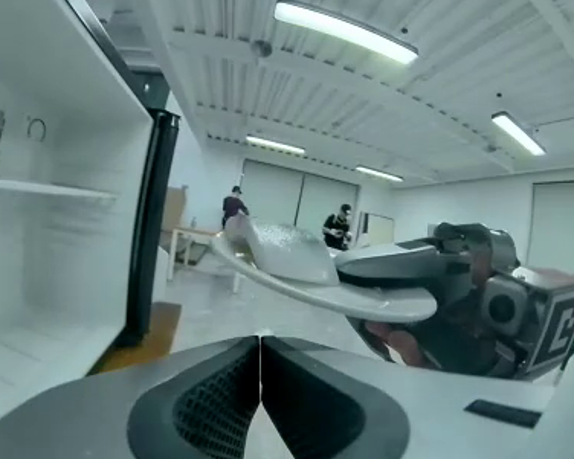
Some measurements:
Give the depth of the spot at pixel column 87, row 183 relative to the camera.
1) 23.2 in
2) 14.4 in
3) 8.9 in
2

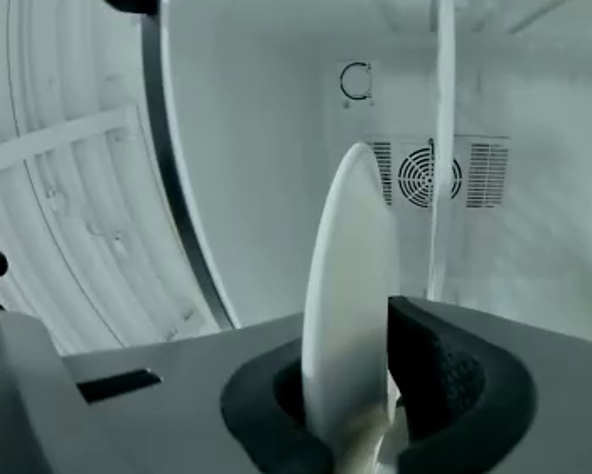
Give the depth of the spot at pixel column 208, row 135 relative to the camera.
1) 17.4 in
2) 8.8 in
2

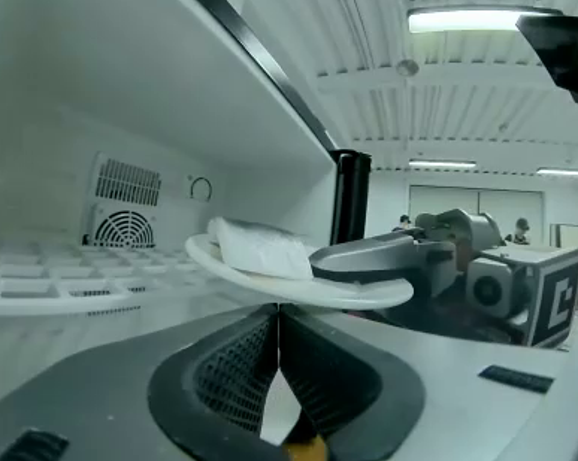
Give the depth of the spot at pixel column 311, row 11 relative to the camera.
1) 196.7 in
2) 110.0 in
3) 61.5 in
3

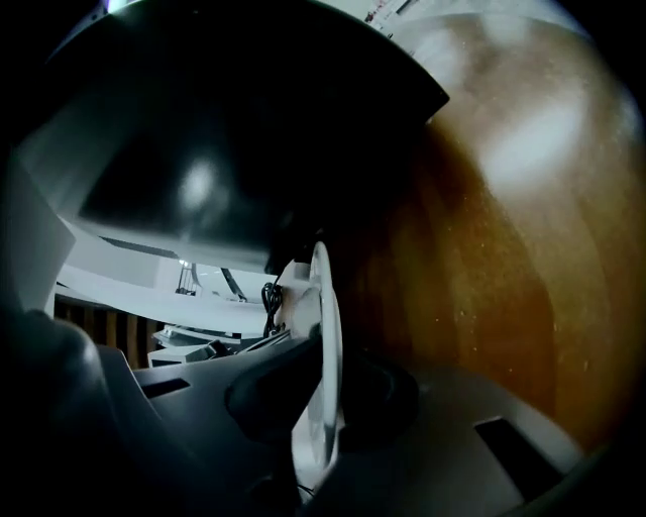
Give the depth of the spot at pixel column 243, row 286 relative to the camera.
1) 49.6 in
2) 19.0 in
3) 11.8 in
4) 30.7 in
1

